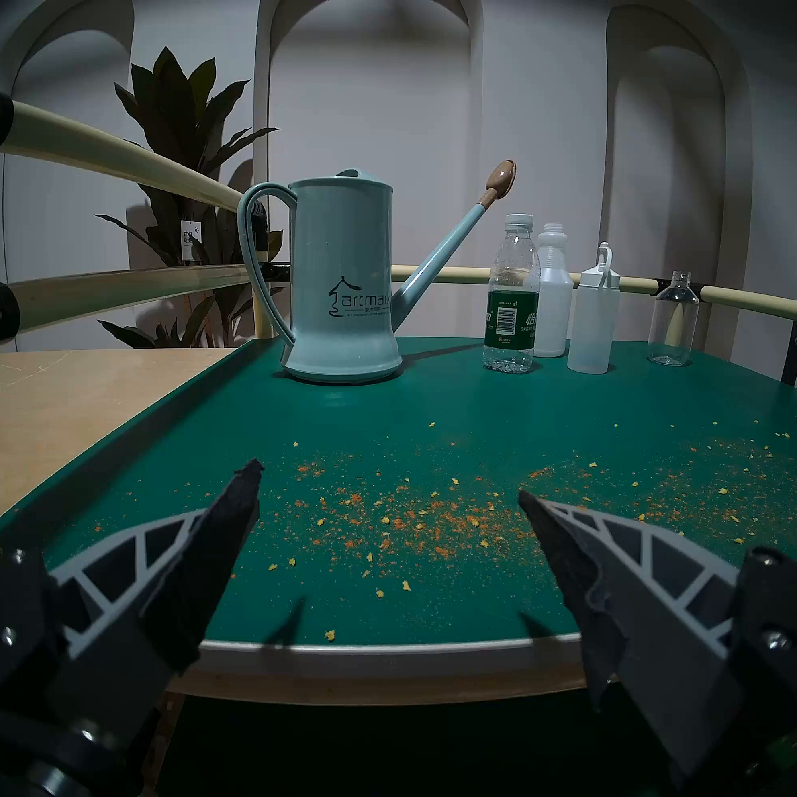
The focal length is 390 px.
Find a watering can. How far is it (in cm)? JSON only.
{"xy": [346, 311], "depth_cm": 39.9}
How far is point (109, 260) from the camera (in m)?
1.498
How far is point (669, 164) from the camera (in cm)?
158.1
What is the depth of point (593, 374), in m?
0.486
